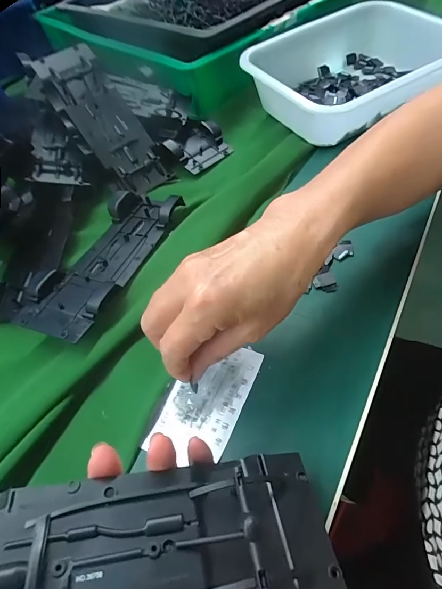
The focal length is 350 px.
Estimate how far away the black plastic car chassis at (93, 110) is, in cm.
41.3
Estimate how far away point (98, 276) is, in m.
0.32
